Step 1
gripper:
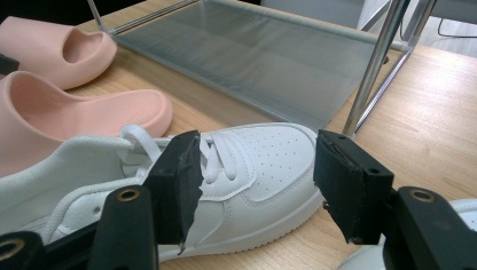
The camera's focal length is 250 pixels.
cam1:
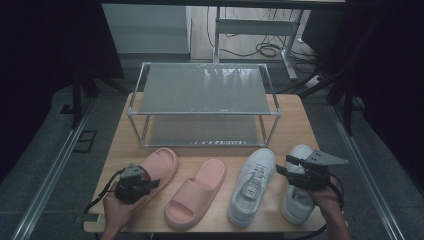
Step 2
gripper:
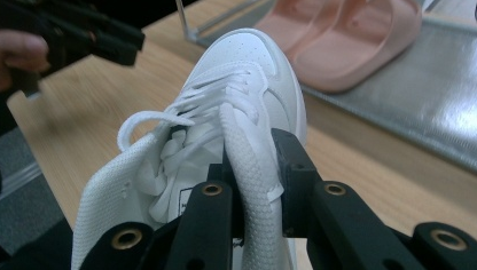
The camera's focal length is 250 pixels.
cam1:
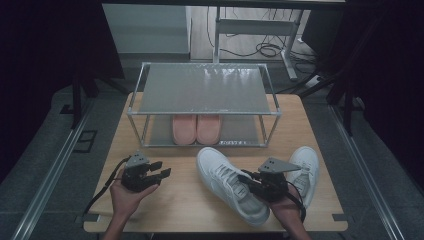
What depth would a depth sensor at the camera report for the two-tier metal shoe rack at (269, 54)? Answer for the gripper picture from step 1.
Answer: about 16.0 inches
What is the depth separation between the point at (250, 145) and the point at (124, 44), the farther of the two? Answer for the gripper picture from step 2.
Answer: about 6.9 inches
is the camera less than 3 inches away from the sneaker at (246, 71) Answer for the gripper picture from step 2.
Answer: no
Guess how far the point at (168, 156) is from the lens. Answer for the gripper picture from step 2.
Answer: about 5.0 inches
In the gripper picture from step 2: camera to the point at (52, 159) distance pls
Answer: about 12.0 inches
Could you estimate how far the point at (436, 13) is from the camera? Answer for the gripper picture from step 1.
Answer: about 53.9 inches
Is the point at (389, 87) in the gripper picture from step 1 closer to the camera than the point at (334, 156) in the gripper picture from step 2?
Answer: no
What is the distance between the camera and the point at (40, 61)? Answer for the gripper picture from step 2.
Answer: about 9.2 inches
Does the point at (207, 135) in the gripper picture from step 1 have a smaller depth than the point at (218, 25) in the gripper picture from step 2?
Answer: yes
